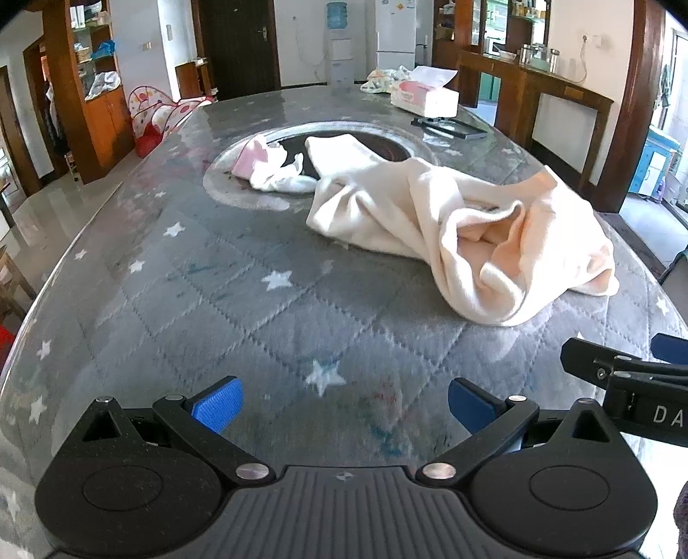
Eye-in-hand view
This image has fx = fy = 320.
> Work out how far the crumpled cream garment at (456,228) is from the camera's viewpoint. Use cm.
20.5
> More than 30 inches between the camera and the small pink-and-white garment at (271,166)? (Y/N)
N
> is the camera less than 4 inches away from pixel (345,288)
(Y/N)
N
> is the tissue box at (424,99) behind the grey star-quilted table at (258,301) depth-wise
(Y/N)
Y
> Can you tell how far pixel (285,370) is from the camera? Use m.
0.181
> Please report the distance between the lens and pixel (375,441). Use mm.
151
